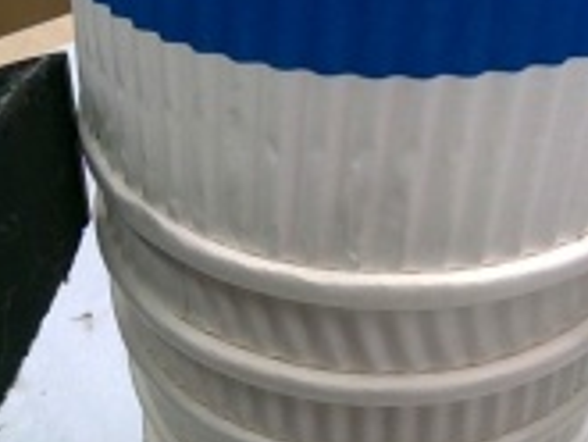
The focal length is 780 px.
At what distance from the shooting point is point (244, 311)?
0.076 meters

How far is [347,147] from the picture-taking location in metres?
0.063

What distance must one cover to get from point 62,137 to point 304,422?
0.048m

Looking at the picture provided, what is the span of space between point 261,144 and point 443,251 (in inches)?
0.73

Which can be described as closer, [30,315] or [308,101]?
[308,101]

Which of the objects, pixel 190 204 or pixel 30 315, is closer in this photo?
pixel 190 204

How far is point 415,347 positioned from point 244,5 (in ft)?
0.114

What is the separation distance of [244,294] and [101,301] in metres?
0.391

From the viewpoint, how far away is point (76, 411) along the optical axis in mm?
396

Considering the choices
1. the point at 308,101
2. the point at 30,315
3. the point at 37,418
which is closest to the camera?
the point at 308,101

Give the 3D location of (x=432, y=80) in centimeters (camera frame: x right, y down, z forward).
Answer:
(1.1, -1.1, 6.0)

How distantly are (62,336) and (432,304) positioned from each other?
1.288 feet

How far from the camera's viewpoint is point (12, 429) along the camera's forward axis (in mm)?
390

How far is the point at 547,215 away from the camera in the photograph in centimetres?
6.8

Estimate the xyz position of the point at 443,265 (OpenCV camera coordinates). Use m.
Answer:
(0.013, 0.004, 0.069)

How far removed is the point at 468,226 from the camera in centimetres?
6.7

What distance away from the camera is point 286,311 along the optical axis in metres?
0.073

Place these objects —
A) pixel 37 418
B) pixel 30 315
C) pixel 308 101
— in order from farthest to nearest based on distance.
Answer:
pixel 37 418 → pixel 30 315 → pixel 308 101

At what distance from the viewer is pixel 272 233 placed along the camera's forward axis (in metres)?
0.069

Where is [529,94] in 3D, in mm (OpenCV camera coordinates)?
(19, -10, 61)

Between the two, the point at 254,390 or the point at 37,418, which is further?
the point at 37,418

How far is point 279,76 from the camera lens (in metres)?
0.061
